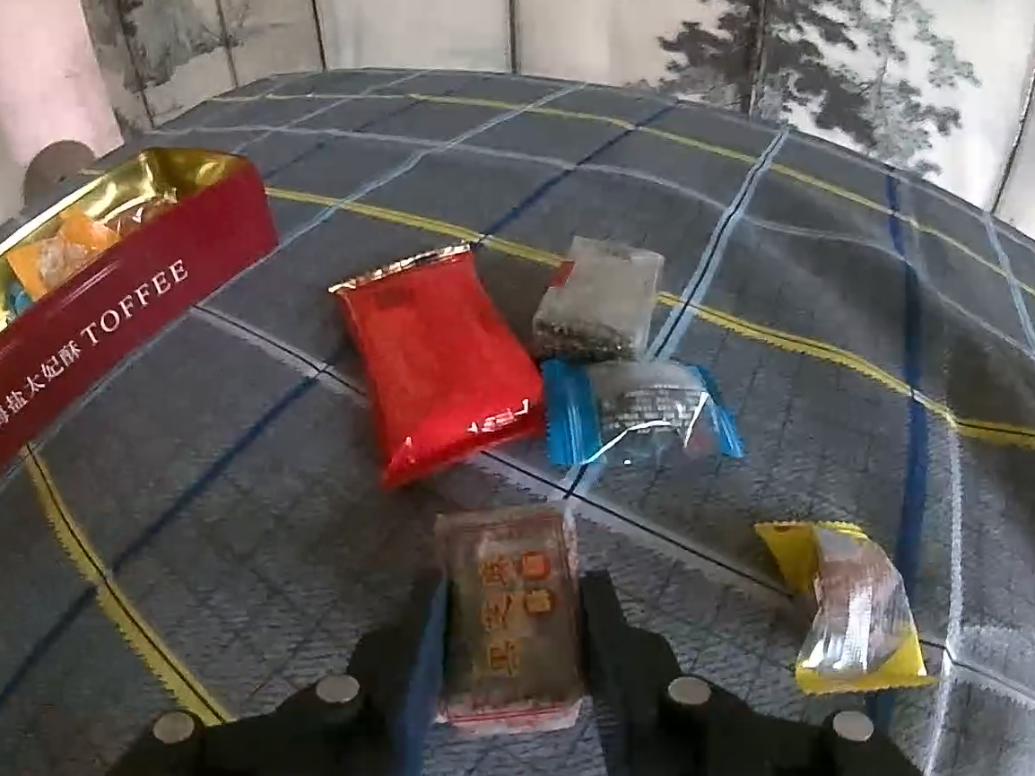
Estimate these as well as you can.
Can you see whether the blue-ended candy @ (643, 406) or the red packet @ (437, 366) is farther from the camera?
red packet
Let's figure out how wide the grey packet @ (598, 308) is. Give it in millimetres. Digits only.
37
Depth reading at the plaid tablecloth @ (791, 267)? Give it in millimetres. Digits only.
235
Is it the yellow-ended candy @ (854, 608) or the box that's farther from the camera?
box
